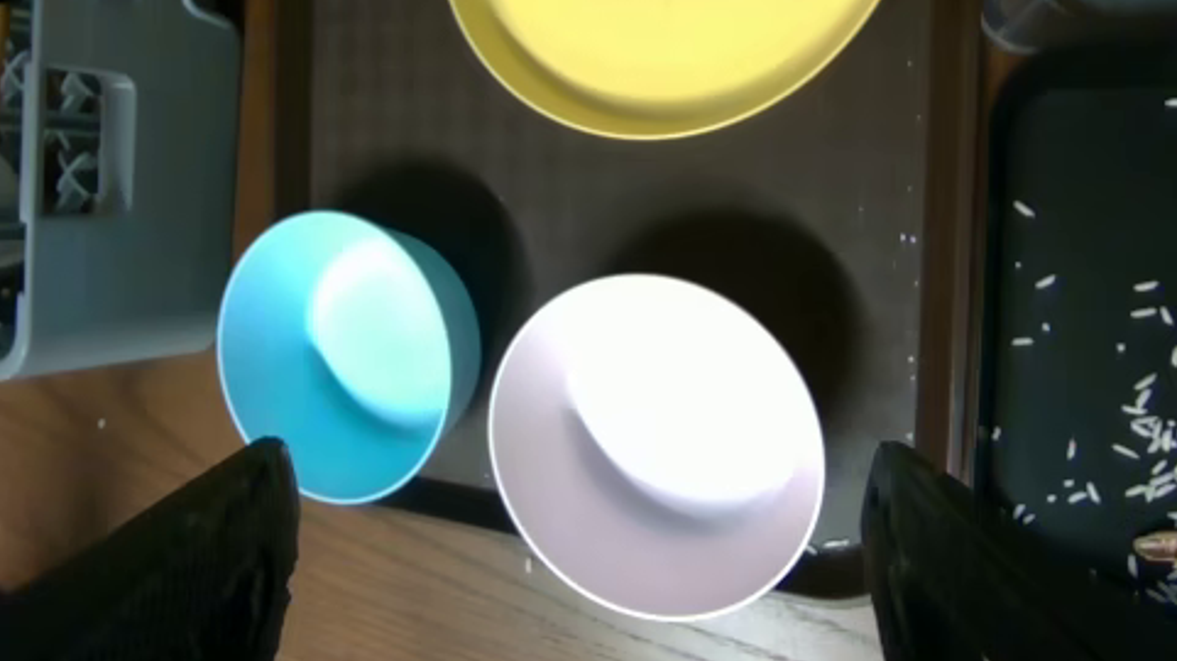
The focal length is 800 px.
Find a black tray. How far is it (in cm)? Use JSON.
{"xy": [1124, 184], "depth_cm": 25.6}
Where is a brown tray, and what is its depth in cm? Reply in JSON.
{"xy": [798, 209], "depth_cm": 29.6}
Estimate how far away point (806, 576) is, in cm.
29.5
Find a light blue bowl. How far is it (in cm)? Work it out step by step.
Position in the image: (346, 312)
Edge pixels: (245, 257), (439, 436)
Size in pixels = sqrt((439 - 245)^2 + (436 - 257)^2) = 264 px
Actual size: about 11.4 cm
Depth = focal length * actual size / size in pixels = 800 * 11.4 / 264 = 34.5 cm
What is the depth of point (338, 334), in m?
0.377
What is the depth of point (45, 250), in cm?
32.6
